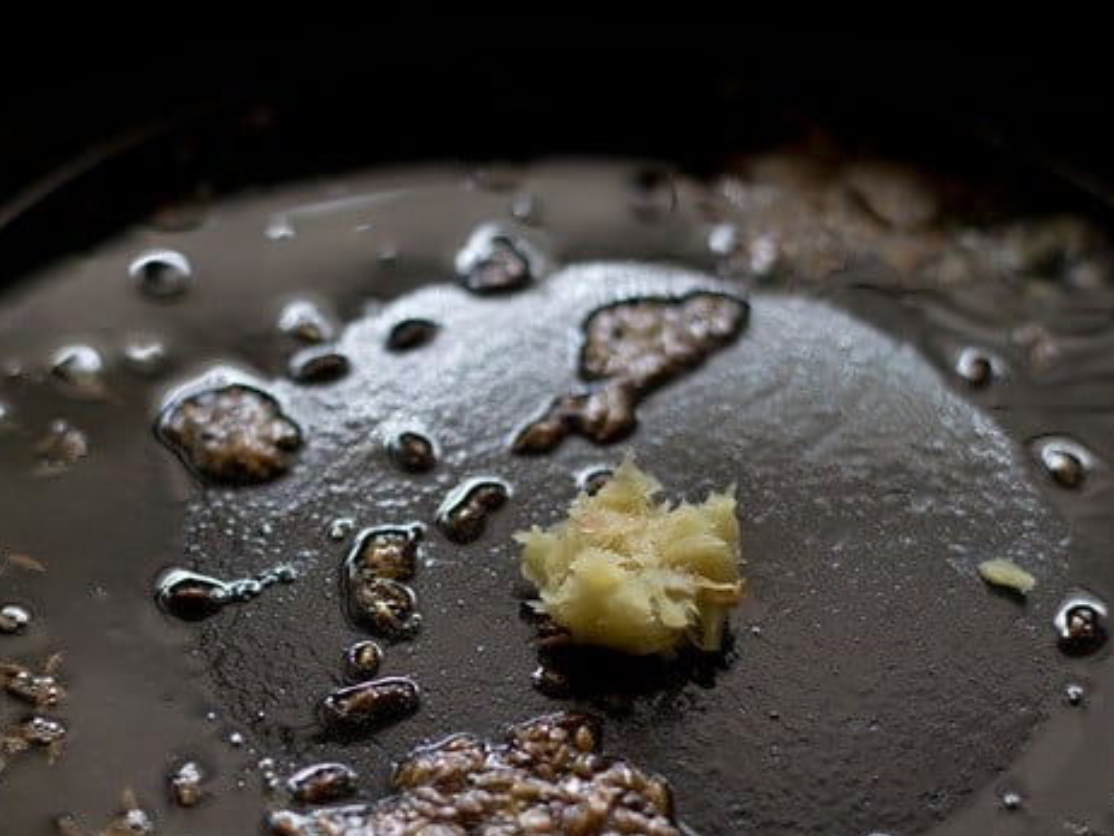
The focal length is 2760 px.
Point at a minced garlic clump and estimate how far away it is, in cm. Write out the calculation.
Location: (640, 567)
Edges: (524, 560), (739, 574)
Apparent size = √((739 − 524)² + (574 − 560)²) = 215 px
Actual size ≈ 2.6 cm
Distance = focal length × actual size ÷ apparent size = 2760 × 2.6 ÷ 215 = 33.4 cm
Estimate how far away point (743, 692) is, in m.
0.339
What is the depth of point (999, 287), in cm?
39.1
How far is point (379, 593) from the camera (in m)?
0.347
